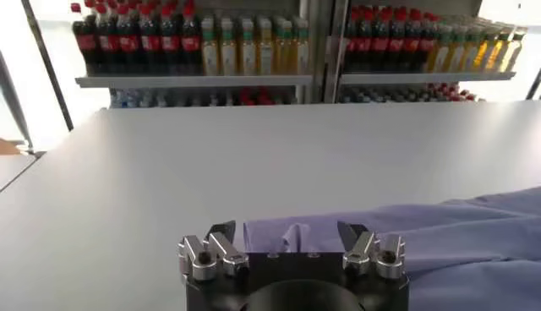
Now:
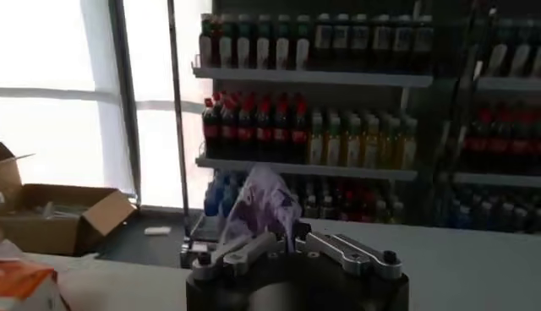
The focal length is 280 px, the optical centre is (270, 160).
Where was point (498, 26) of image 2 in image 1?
out of view
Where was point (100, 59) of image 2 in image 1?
out of view
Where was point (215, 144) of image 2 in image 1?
[95, 59]
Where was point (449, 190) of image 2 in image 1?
[337, 89]
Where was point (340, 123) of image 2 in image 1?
[232, 28]
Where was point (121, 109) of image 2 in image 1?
out of view
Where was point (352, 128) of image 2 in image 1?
[245, 33]
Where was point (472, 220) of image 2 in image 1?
hidden
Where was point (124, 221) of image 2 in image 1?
hidden
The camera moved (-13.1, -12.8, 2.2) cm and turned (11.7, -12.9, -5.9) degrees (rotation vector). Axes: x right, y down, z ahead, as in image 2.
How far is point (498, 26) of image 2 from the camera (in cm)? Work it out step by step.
Match in image 1: out of view, so can't triangulate
Depth ≈ 97.5 cm
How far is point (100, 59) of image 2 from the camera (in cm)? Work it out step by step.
Match in image 1: out of view, so can't triangulate
Depth ≈ 173.4 cm
